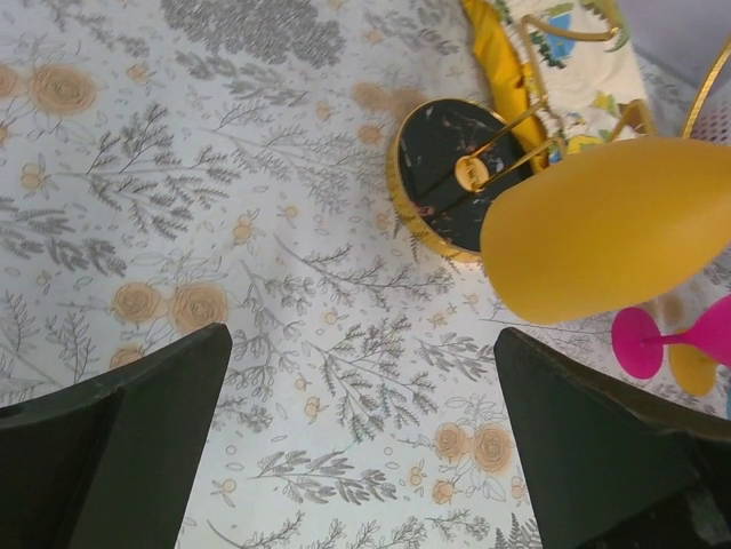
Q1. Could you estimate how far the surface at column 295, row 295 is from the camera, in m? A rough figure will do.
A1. About 0.34 m.

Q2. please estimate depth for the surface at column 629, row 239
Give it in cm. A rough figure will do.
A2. 17 cm or so.

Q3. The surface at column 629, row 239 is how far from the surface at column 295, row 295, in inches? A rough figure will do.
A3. 9 in

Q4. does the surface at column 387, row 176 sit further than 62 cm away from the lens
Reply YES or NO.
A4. NO

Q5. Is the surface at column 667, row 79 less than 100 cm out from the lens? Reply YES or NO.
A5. YES

